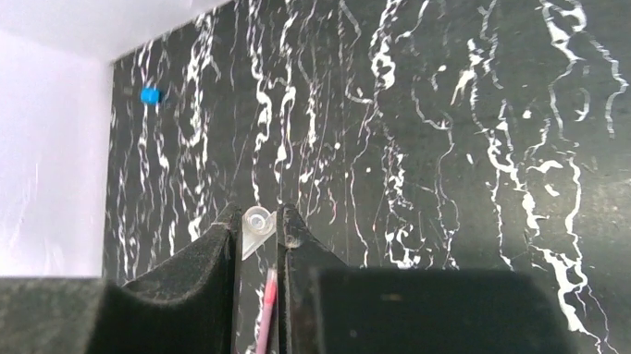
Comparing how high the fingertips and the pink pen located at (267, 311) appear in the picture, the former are higher.
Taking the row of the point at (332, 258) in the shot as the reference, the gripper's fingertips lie above it.
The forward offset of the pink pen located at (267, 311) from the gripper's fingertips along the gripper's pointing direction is 9.1 cm.
